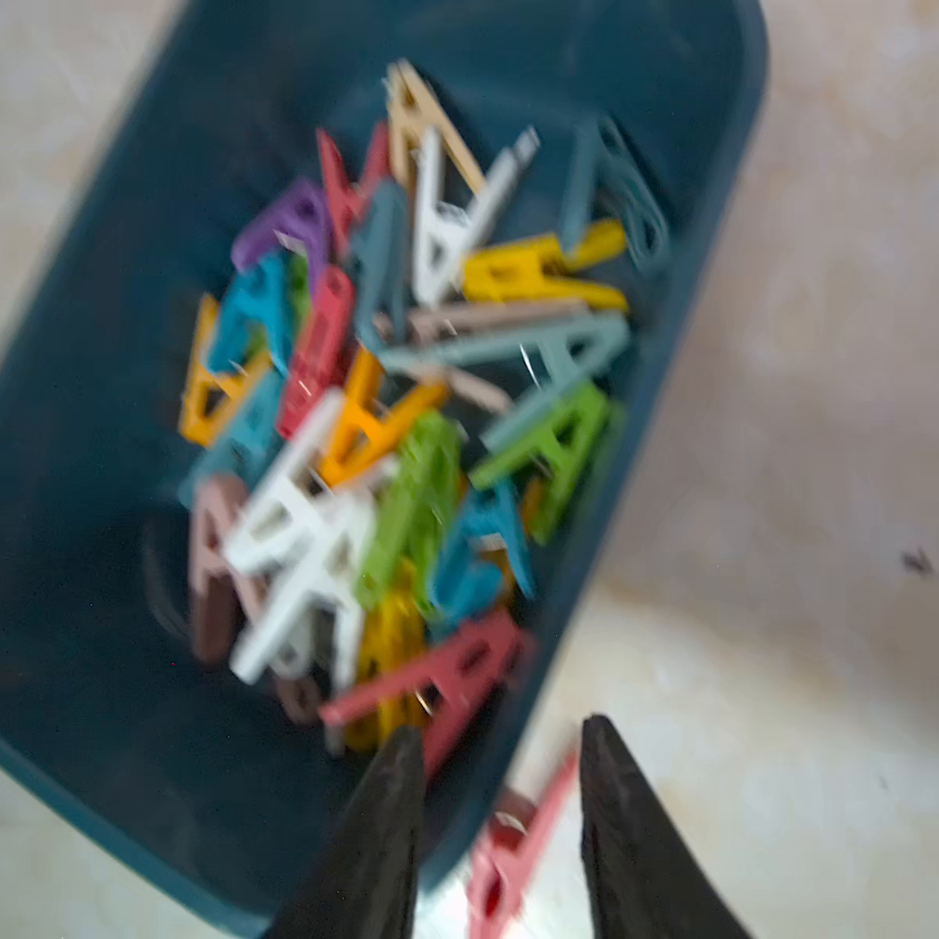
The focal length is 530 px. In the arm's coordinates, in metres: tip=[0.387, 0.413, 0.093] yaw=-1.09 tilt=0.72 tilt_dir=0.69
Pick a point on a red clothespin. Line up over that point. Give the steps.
Red clothespin: at (465, 667)
Where the gripper would land: (518, 744)
Gap right in the picture ≈ -0.020 m
Gap up in the picture ≈ 0.008 m
Picture right, in the arm's axes = (cos(yaw), sin(yaw)) = (cos(-1.09), sin(-1.09)) = (0.462, -0.887)
Picture up, in the arm's axes = (-sin(yaw), cos(yaw)) = (0.887, 0.462)
Move = gap right * picture right + gap up * picture up = -0.020 * (0.462, -0.887) + 0.008 * (0.887, 0.462) = (-0.002, 0.021) m
Target = tip + move = (0.387, 0.413) + (-0.002, 0.021) = (0.385, 0.434) m
Distance to move = sqrt((-0.002)^2 + 0.021^2) = 0.021 m
Lined up before the move (within 0.02 m)? 0.021 >= 0.02, so no
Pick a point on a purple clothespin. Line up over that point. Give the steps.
Purple clothespin: at (293, 226)
Where the gripper would land: (518, 744)
Gap right in the picture ≈ -0.088 m
Gap up in the picture ≈ 0.146 m
Picture right, in the arm's axes = (cos(yaw), sin(yaw)) = (cos(-1.09), sin(-1.09)) = (0.462, -0.887)
Picture up, in the arm's axes = (-sin(yaw), cos(yaw)) = (0.887, 0.462)
Move = gap right * picture right + gap up * picture up = -0.088 * (0.462, -0.887) + 0.146 * (0.887, 0.462) = (0.089, 0.146) m
Target = tip + move = (0.387, 0.413) + (0.089, 0.146) = (0.476, 0.559) m
Distance to move = sqrt(0.089^2 + 0.146^2) = 0.171 m
Lined up before the move (within 0.02 m)? 0.171 >= 0.02, so no
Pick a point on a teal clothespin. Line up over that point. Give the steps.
Teal clothespin: at (606, 167)
Where the gripper would land: (518, 744)
Gap right in the picture ≈ 0.023 m
Gap up in the picture ≈ 0.164 m
Picture right, in the arm's axes = (cos(yaw), sin(yaw)) = (cos(-1.09), sin(-1.09)) = (0.462, -0.887)
Picture up, in the arm's axes = (-sin(yaw), cos(yaw)) = (0.887, 0.462)
Move = gap right * picture right + gap up * picture up = 0.023 * (0.462, -0.887) + 0.164 * (0.887, 0.462) = (0.156, 0.055) m
Target = tip + move = (0.387, 0.413) + (0.156, 0.055) = (0.543, 0.468) m
Distance to move = sqrt(0.156^2 + 0.055^2) = 0.165 m
Lined up before the move (within 0.02 m)? 0.165 >= 0.02, so no
